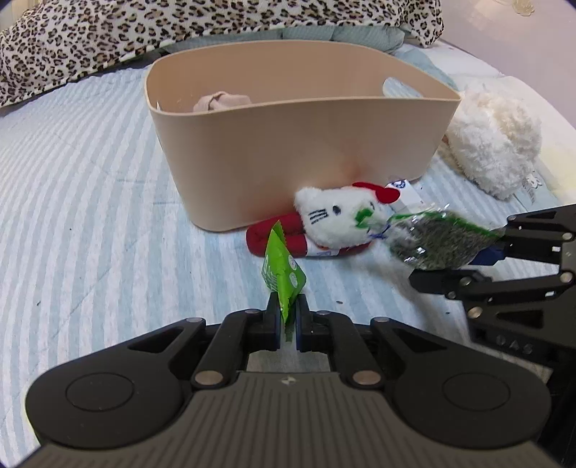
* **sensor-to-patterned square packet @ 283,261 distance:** Patterned square packet not found.
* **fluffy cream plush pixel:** 492,143
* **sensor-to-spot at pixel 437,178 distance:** 30.4 cm.
